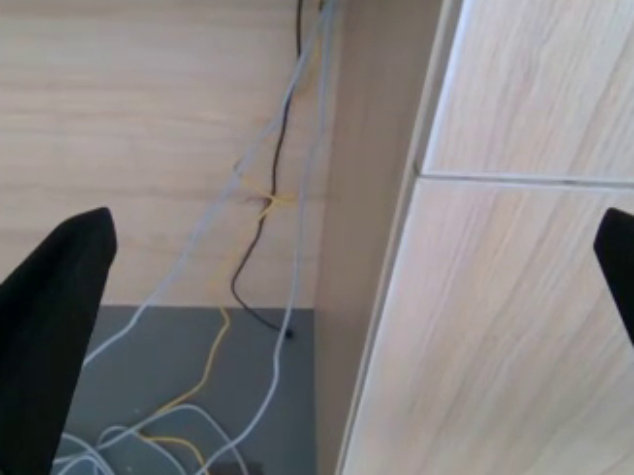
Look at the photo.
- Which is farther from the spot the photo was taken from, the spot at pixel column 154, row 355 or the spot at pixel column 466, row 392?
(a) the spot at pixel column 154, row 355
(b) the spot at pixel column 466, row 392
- a
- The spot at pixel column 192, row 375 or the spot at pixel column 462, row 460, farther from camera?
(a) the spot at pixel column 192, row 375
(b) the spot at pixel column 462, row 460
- a
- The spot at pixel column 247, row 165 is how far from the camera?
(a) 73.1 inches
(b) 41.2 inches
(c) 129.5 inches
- b
